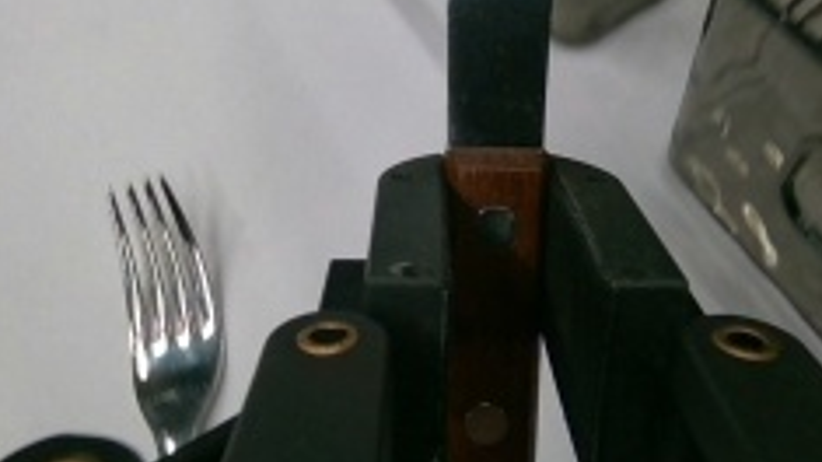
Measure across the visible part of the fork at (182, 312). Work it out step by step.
True span ≈ 2.4 cm
Edge pixels: (132, 319), (219, 308)
Apparent span = √((219 − 132)² + (319 − 308)²) = 88 px
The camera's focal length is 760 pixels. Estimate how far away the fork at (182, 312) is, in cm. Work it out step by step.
Depth = focal length × true span ÷ apparent span = 760 × 2.4 ÷ 88 = 20.7 cm
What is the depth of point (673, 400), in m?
0.069
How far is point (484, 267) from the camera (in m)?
0.088
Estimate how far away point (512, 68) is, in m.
0.085
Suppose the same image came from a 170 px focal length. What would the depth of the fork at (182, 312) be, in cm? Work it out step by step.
Depth = focal length × true span ÷ apparent span = 170 × 2.4 ÷ 88 = 4.6 cm
